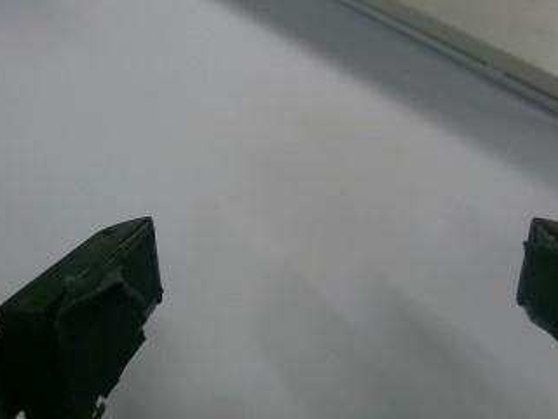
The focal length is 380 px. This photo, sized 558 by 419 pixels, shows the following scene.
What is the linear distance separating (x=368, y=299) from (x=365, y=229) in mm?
28

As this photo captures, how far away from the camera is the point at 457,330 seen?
125mm

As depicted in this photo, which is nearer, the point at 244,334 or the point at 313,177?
the point at 244,334

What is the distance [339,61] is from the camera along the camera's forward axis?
0.637 feet

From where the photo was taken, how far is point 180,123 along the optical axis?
17.9 centimetres

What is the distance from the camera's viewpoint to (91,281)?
67 mm

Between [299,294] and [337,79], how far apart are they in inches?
4.38

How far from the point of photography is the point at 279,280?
13.9 cm

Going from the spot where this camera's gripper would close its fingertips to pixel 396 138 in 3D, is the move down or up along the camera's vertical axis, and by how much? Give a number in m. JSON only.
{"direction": "up", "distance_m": 0.038}

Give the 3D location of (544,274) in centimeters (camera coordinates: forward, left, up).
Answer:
(7.7, -5.7, -1.4)

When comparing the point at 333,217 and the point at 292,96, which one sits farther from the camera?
the point at 292,96

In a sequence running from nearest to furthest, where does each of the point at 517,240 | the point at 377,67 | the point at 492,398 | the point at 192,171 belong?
the point at 492,398
the point at 517,240
the point at 192,171
the point at 377,67

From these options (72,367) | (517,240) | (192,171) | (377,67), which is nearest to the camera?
(72,367)

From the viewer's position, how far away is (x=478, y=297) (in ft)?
0.43

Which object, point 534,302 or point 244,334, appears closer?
point 534,302

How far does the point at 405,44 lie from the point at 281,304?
0.15 m

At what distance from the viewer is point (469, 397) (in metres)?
0.12

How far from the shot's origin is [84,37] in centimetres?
21.3

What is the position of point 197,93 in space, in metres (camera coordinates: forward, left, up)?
(0.188, 0.039, 0.057)

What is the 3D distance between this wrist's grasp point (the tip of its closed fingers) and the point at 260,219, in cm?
4.7

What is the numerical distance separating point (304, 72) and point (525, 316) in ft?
0.48

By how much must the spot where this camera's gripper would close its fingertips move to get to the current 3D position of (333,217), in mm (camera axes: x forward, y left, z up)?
(38, -6, 3)

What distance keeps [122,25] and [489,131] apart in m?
0.20

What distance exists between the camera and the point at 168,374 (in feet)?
0.41

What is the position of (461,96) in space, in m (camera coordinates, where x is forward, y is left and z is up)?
(0.178, -0.089, 0.055)

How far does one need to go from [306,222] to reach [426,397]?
73 millimetres

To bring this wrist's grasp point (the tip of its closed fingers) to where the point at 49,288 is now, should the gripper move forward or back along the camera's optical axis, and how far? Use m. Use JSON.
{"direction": "back", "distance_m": 0.048}
